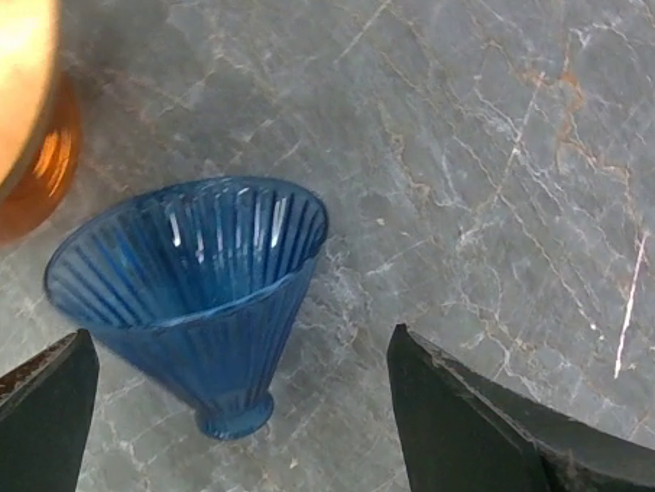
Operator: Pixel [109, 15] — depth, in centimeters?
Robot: approx. 23.4 cm
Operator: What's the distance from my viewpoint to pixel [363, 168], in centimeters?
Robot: approx. 26.6 cm
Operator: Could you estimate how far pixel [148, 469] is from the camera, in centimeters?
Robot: approx. 24.7 cm
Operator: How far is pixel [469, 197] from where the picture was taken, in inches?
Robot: approx. 11.1 in
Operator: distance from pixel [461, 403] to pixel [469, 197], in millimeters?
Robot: approx. 190 mm
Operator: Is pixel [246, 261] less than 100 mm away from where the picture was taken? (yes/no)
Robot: no
